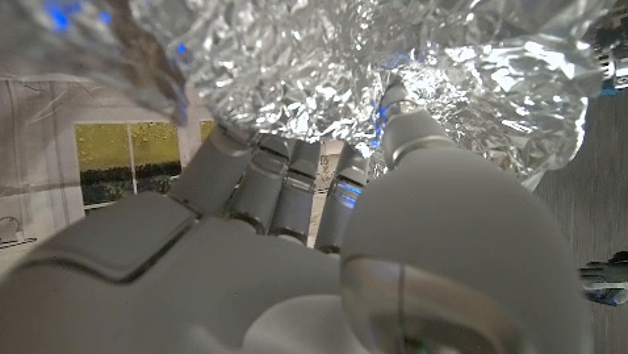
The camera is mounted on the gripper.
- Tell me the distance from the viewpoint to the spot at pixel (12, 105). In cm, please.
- 42.4 cm
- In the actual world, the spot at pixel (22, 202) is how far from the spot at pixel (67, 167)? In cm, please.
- 7.1 cm
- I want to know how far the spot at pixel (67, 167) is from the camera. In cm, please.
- 45.2 cm
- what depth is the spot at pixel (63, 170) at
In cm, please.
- 44.9 cm
